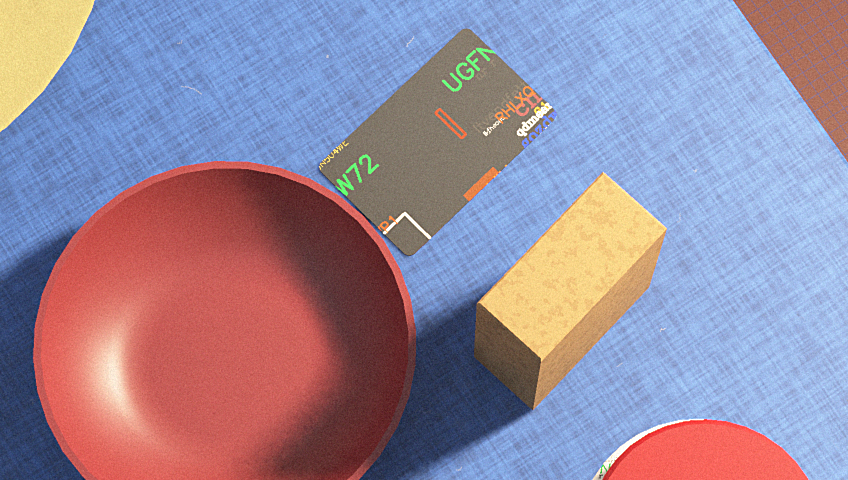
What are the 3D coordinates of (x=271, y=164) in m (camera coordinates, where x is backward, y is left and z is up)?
(-1.161, 0.062, 0.031)

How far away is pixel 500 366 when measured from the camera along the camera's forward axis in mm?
1113

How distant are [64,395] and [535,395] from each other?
18.3 cm

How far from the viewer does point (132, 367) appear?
1137mm

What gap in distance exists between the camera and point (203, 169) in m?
1.127

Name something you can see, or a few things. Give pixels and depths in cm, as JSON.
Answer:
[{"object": "bowl", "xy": [225, 332], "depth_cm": 114.0}]

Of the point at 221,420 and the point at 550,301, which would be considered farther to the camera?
the point at 221,420

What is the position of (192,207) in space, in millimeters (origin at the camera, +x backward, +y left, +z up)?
(-1138, 92, 13)

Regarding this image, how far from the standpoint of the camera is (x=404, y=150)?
3.811 feet

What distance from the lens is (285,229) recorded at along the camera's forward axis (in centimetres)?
114.0

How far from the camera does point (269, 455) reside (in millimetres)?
1127

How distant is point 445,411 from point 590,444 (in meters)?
0.059

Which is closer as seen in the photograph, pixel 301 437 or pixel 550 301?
pixel 550 301

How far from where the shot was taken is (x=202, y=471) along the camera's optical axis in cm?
112.3

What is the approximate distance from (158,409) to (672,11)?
0.874 feet

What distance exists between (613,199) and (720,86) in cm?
13.0

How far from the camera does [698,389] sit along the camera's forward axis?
1137 mm
